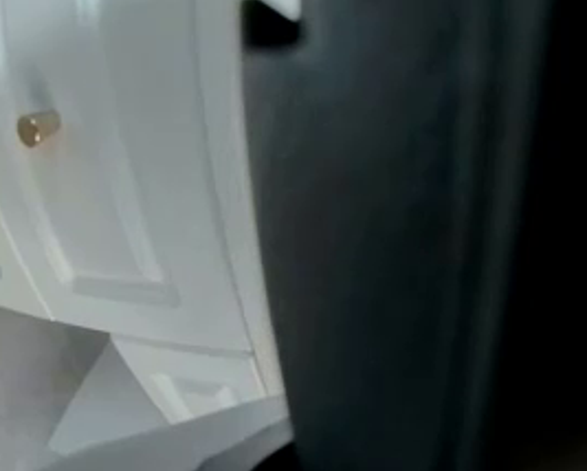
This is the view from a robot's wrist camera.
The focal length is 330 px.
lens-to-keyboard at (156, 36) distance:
not in this picture
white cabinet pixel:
(119, 214)
